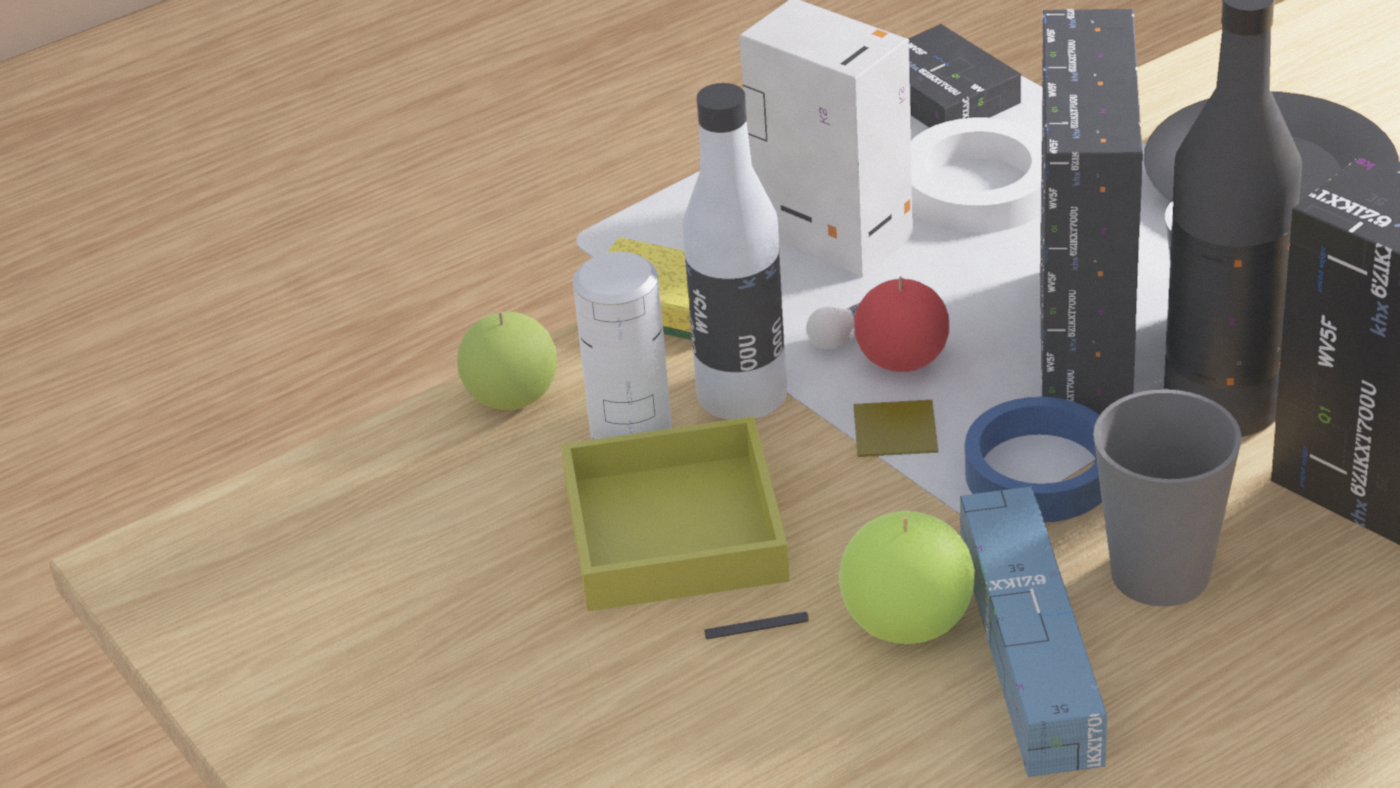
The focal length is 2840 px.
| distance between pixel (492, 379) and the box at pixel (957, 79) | 0.5 m |
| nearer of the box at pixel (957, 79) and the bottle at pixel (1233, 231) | the bottle |
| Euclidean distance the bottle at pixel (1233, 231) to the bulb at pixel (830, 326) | 0.3 m |
